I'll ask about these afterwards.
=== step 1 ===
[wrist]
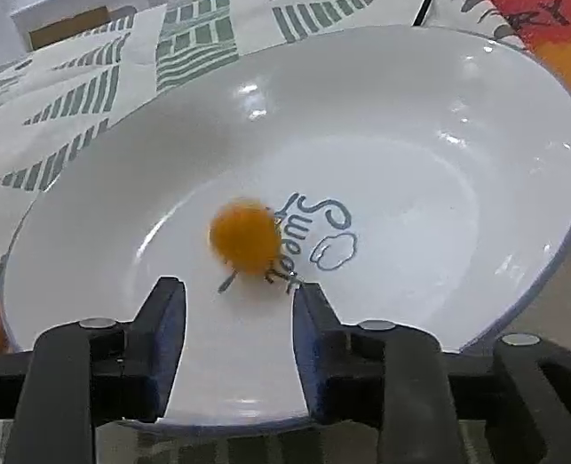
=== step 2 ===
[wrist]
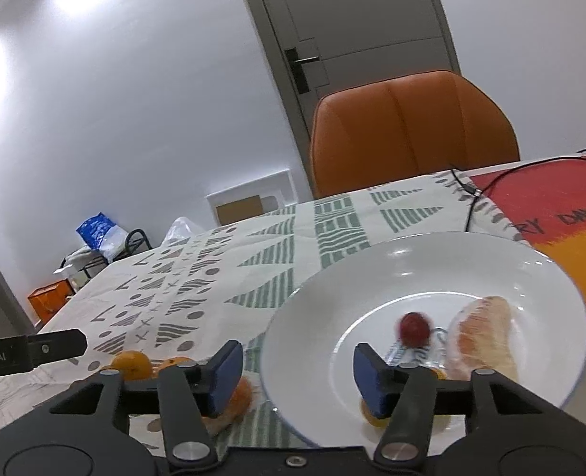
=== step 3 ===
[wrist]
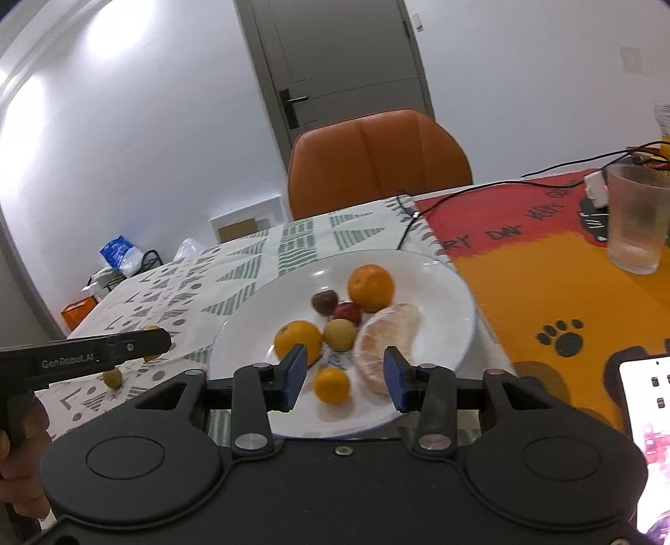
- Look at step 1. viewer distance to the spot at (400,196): 24.4 cm
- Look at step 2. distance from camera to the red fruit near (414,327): 21.4 cm
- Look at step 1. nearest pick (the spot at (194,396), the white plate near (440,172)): the spot at (194,396)
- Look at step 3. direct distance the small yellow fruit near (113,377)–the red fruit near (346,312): 27.6 cm
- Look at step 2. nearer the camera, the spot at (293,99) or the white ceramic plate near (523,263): the white ceramic plate near (523,263)
